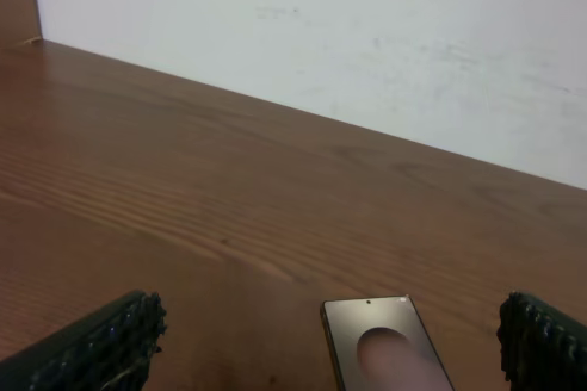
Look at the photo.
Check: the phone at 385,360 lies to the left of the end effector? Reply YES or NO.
NO
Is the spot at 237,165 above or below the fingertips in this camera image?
above
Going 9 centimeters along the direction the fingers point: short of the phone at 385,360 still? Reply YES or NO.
YES
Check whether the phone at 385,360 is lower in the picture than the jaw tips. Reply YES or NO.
YES
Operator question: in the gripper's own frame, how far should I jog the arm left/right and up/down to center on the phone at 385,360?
3.8 centimeters right; 16.0 centimeters down
